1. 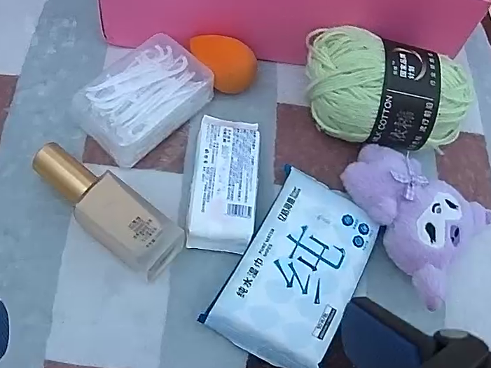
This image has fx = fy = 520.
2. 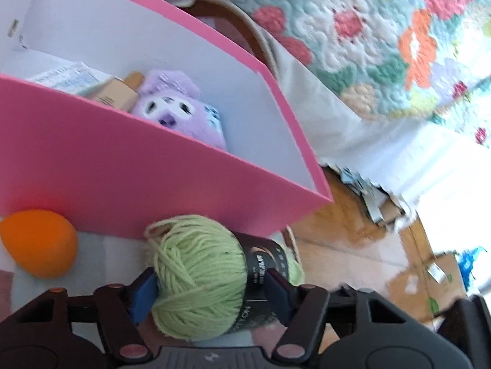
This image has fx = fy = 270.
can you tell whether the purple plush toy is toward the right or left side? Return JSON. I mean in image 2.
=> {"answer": "left"}
